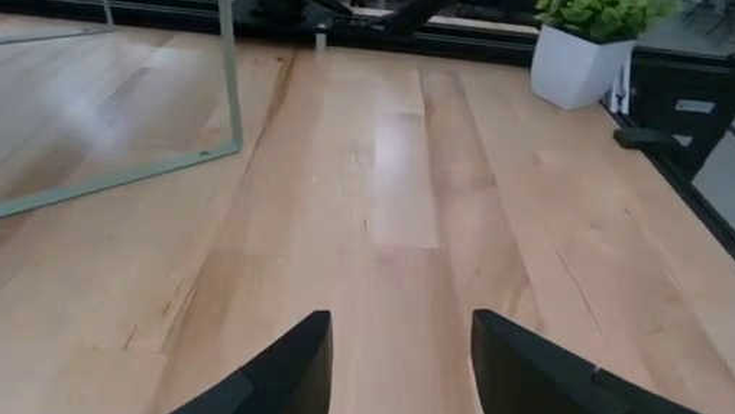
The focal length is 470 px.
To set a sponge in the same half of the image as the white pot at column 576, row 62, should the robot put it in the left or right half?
right

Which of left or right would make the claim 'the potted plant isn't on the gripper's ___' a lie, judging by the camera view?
right

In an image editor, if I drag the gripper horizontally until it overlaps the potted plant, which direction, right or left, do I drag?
right

